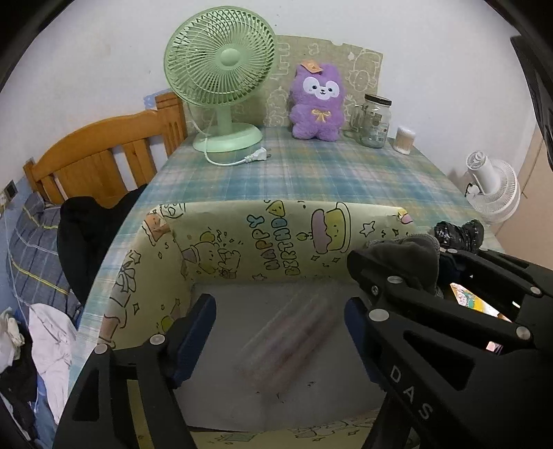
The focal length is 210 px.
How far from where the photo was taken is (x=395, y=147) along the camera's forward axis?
492 mm

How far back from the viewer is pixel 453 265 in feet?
0.28

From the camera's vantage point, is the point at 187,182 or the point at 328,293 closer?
the point at 328,293

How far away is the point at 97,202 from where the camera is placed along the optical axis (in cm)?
61.2

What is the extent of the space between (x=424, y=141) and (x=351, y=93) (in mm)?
330

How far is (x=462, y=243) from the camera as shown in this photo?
0.23 m

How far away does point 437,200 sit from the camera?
33.5cm

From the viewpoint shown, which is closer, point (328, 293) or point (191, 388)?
point (191, 388)

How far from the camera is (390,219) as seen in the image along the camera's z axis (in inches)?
5.63

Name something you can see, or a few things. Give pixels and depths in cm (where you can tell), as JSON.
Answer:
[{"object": "cardboard box", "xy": [242, 221], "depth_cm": 14.2}, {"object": "clear plastic packet", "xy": [290, 328]}]

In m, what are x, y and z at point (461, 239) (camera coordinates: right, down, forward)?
(0.271, -0.004, 0.228)

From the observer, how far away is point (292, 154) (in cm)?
41.1

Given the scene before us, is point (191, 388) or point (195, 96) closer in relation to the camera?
point (191, 388)

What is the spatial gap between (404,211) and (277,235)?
0.326 ft

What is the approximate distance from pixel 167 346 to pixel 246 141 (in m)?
0.46

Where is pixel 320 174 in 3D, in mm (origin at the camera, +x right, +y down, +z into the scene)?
(74, -120, 362)

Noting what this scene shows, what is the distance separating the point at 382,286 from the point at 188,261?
14.6cm

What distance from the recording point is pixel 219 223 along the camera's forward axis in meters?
0.14
